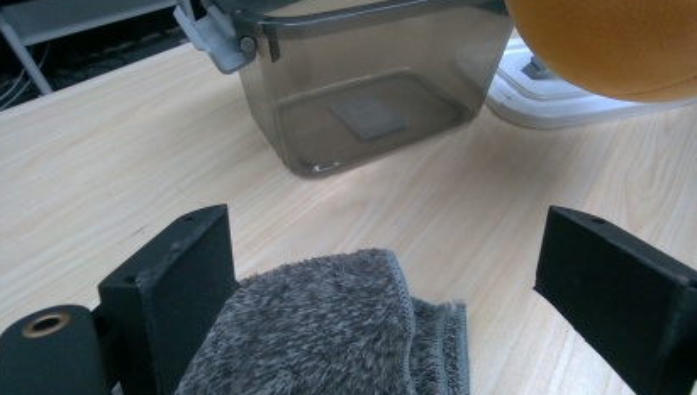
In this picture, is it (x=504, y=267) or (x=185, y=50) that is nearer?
(x=504, y=267)

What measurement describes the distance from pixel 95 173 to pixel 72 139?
6.6cm

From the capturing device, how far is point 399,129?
0.988ft

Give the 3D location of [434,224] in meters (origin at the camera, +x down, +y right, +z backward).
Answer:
(0.019, 0.062, -0.262)

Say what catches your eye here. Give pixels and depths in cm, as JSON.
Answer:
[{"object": "plush", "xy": [613, 36], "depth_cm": 13.5}, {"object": "towel", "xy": [333, 334], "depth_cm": 14.9}, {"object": "container", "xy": [367, 89], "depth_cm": 25.6}]

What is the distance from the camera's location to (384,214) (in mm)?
270

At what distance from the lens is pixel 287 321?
0.514 ft

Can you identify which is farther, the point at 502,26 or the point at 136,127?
the point at 136,127

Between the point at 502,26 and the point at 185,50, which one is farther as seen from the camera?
the point at 185,50

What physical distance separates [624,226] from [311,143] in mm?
234

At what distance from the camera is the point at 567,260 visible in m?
0.082

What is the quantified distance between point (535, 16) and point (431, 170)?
158mm

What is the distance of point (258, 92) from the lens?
0.272 meters

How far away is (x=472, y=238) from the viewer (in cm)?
25.3

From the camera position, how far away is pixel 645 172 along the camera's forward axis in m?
0.299

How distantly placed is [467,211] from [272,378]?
0.185 m

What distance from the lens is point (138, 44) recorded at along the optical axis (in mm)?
2007

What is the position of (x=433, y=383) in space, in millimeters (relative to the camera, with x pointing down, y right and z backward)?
(91, 41, -177)
